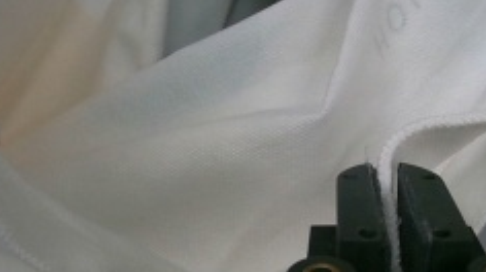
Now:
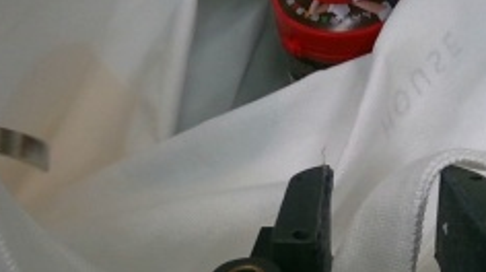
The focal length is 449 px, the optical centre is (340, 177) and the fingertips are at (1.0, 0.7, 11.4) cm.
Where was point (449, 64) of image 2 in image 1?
out of view
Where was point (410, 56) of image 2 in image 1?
out of view
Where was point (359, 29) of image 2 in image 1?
out of view
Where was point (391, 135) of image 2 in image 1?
[387, 56]
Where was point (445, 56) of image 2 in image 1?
out of view
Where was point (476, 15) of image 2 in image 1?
out of view
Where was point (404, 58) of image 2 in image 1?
out of view
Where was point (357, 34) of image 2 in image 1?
out of view
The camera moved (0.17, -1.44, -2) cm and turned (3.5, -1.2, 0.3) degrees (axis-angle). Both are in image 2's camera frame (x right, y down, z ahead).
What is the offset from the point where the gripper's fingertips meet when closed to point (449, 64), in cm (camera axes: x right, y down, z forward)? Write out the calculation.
Match in image 1: out of view, so can't triangulate
Estimated depth: about 16.6 cm
Right of the camera = (x - centre x) * depth / focal length = (449 - 340) * 16.6 / 449 = 4.0 cm
Down from the camera = (y - centre y) * depth / focal length = (64 - 177) * 16.6 / 449 = -4.2 cm
From the fingertips = (right, down, depth) - fingertips = (4.0, -4.2, 16.6) - (1.0, 0.7, 11.4) = (3.0, -4.9, 5.2) cm
Between the fingers? no
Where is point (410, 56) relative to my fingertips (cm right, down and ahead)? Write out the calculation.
Match in image 1: out of view, so can't triangulate
Estimated depth: about 16.5 cm
Right of the camera = (x - centre x) * depth / focal length = (410 - 340) * 16.5 / 449 = 2.6 cm
Down from the camera = (y - centre y) * depth / focal length = (56 - 177) * 16.5 / 449 = -4.4 cm
From the fingertips = (right, down, depth) - fingertips = (2.6, -4.4, 16.5) - (1.0, 0.7, 11.4) = (1.6, -5.1, 5.1) cm
Between the fingers? no
